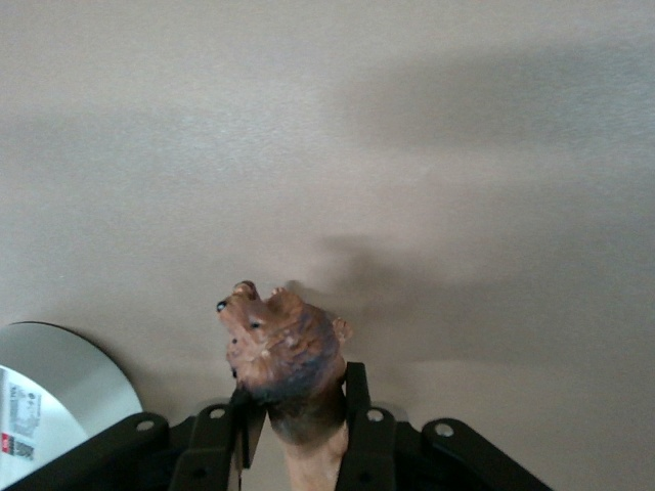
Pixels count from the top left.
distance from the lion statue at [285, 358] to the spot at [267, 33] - 127 millimeters
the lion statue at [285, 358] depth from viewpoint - 119 millimeters
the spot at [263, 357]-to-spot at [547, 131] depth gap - 34 millimeters
